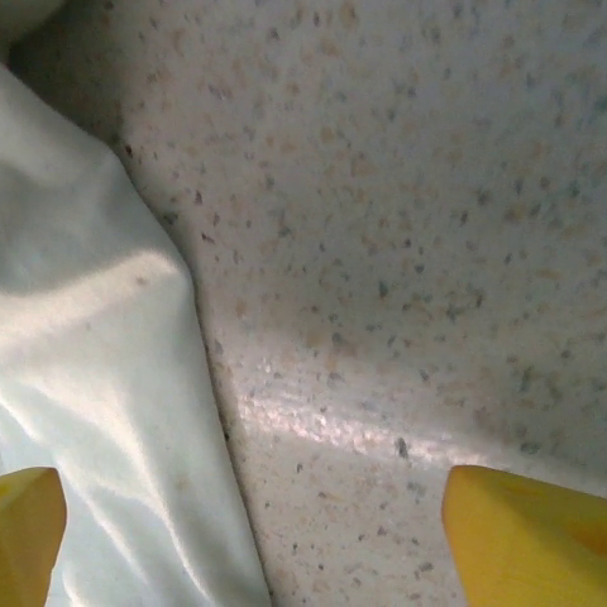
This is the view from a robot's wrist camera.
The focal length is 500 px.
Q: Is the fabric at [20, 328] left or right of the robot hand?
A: left
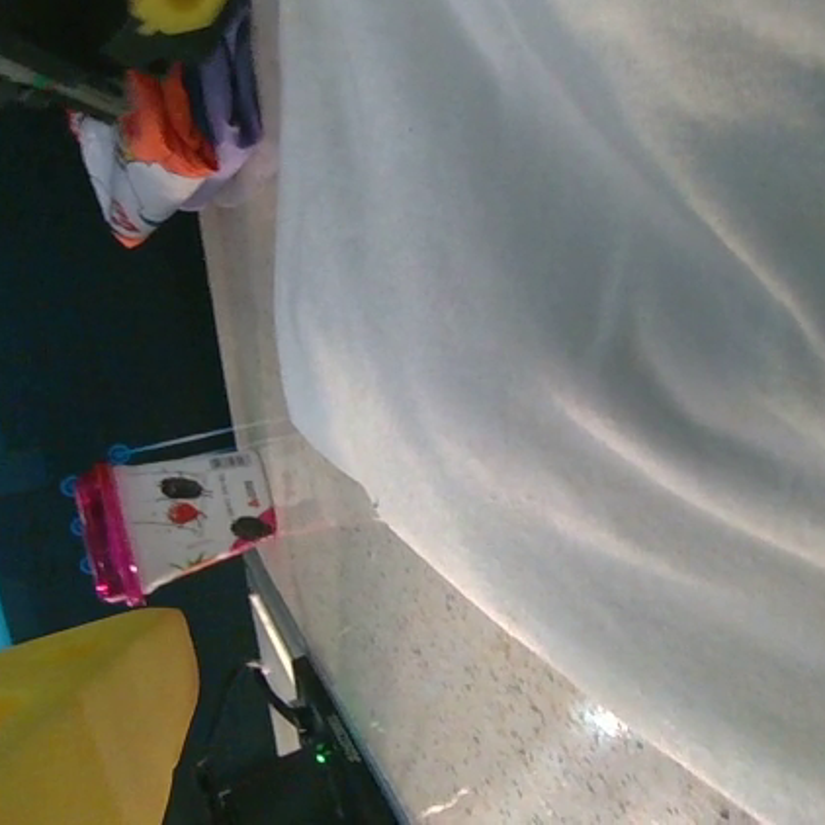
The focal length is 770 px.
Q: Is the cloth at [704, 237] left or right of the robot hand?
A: right
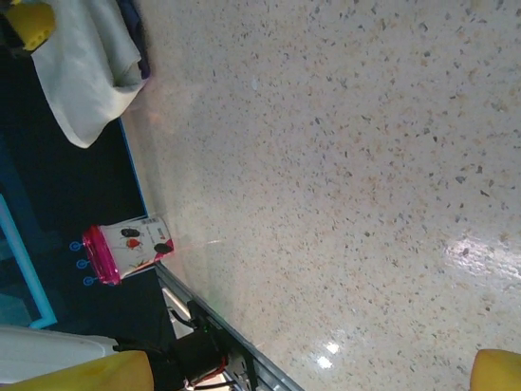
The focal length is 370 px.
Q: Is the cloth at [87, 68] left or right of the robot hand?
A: left
